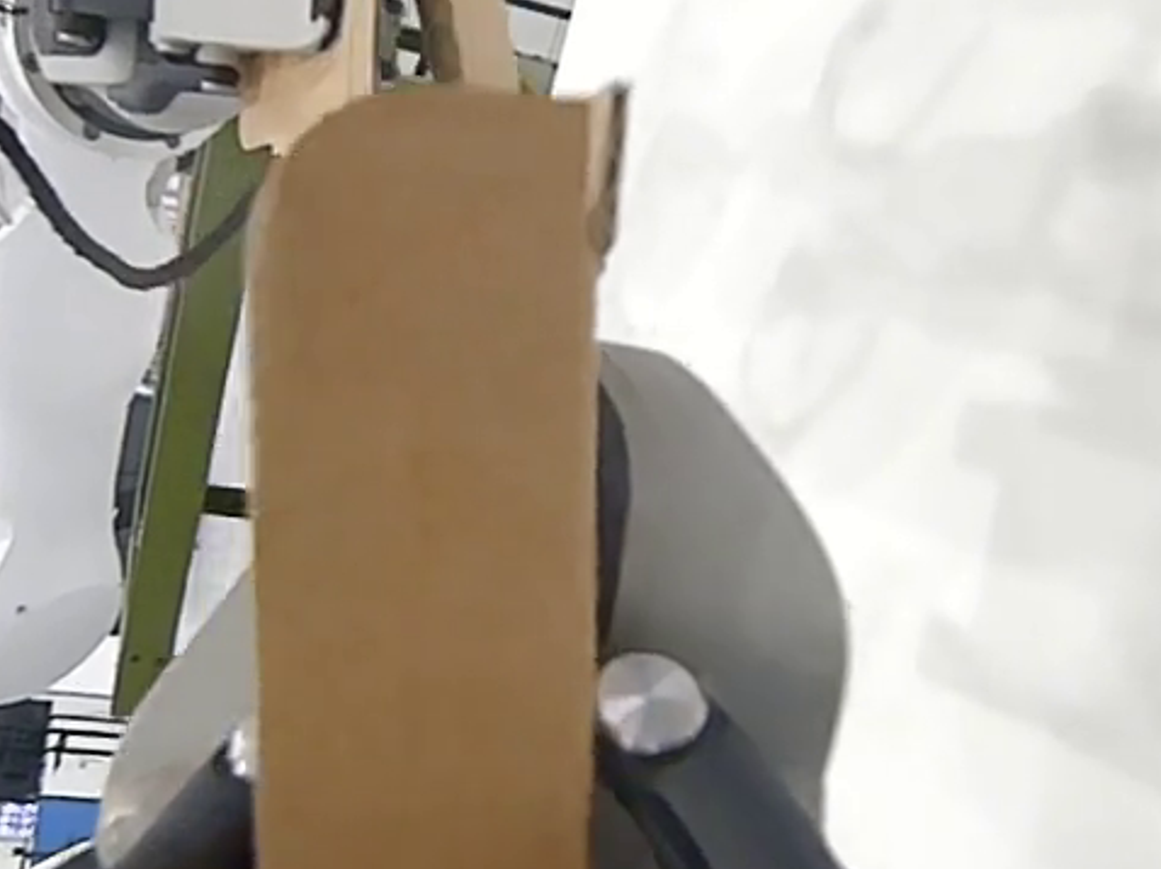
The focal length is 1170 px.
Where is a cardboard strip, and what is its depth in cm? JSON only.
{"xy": [423, 564], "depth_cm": 7.7}
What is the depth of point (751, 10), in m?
0.456
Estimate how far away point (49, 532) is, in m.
0.508
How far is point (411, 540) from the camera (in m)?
0.077
